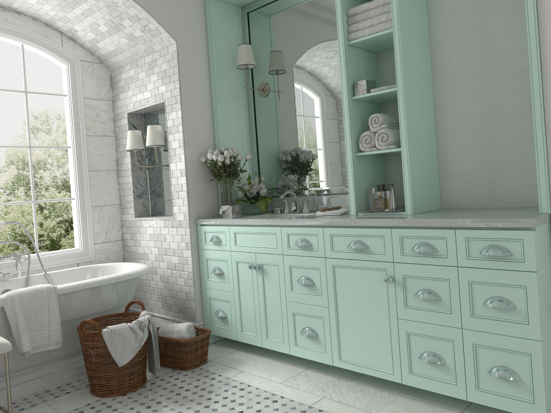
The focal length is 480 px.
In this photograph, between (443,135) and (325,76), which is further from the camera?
(325,76)

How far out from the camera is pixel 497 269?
8.35ft

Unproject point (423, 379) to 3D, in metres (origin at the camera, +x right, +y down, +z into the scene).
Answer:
(0.89, 1.17, 2.87)

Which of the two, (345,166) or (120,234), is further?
(120,234)

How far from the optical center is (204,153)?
4.46 m

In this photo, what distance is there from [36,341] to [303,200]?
239cm

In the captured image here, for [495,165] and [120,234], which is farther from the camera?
[120,234]

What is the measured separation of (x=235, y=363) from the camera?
12.5 feet

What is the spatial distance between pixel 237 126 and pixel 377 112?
4.92 feet

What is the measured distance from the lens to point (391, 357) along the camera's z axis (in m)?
3.01

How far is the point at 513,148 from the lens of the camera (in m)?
3.13

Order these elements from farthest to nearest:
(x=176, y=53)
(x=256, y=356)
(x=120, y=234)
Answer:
1. (x=120, y=234)
2. (x=176, y=53)
3. (x=256, y=356)

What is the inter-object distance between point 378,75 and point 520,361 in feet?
7.43

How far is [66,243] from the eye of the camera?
9.72 metres

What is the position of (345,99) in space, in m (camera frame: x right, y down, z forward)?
(0.51, -0.64, 3.49)

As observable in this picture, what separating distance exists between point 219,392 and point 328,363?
2.57ft

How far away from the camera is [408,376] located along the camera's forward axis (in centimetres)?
294

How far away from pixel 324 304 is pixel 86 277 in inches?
94.8

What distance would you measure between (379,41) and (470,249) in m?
1.67

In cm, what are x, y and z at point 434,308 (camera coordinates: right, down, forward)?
(94, 72, 281)

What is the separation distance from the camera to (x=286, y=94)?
4.47 metres

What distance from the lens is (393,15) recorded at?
3.20m

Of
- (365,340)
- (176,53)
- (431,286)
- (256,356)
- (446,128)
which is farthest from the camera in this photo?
(176,53)
